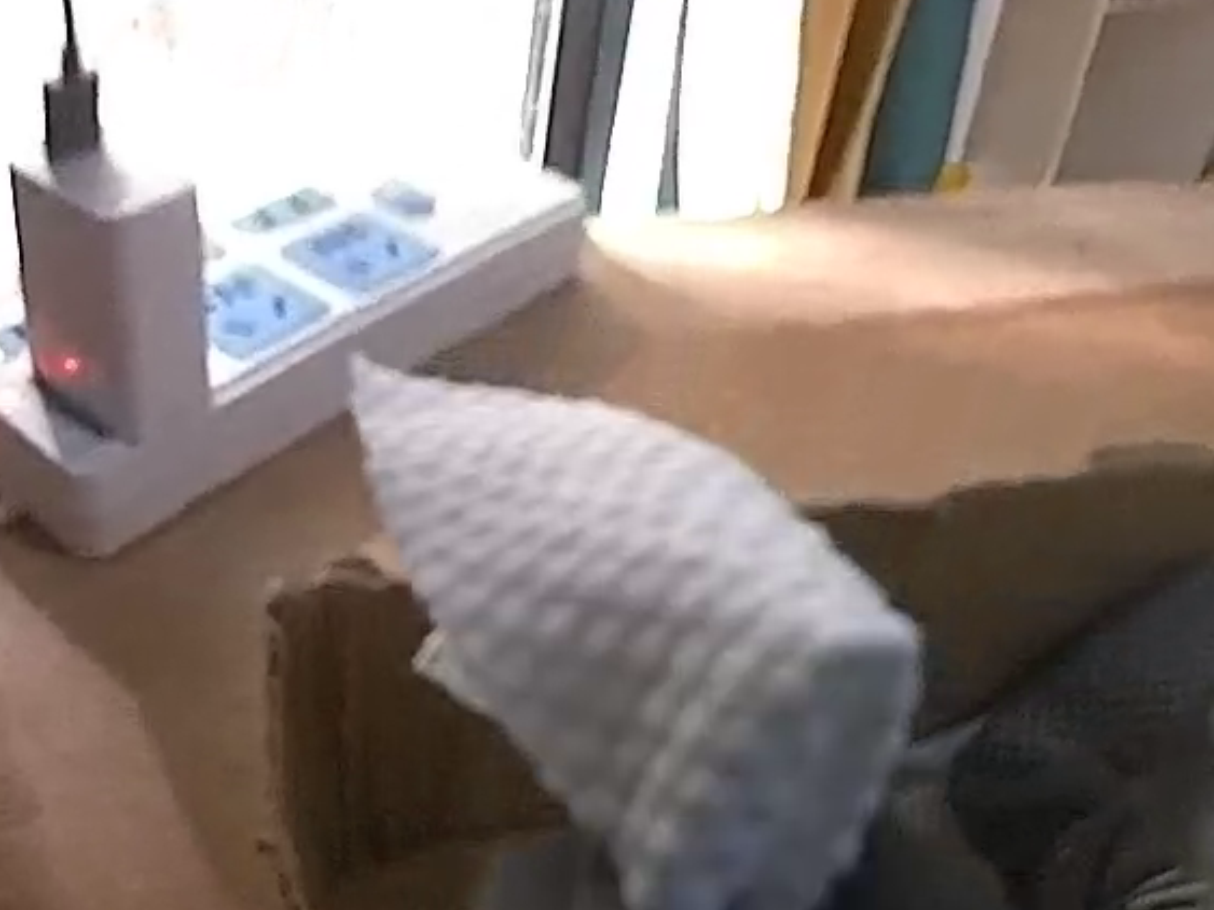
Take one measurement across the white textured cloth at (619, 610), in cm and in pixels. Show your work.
True size ≈ 2.8 cm
Endpoints: (491, 719), (766, 486)
Apparent size = √((766 - 491)² + (719 - 486)²) = 360 px
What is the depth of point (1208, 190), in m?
0.55
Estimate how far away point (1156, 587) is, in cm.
25.2
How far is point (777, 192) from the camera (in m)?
1.02
